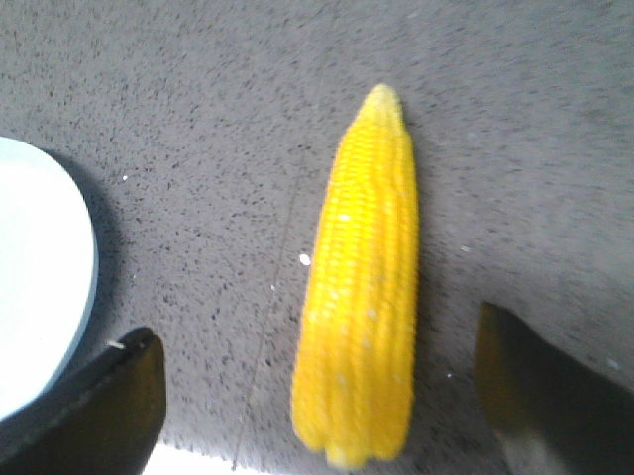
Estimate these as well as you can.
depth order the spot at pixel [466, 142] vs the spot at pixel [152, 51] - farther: The spot at pixel [152, 51].
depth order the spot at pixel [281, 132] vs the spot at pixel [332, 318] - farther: The spot at pixel [281, 132].
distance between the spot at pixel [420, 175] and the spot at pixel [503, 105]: 6.5 cm.
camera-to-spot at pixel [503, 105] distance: 28.2 cm.
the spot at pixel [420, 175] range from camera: 27.2 cm.
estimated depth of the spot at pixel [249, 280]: 26.1 cm.
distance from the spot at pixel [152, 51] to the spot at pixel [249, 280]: 17.6 cm.
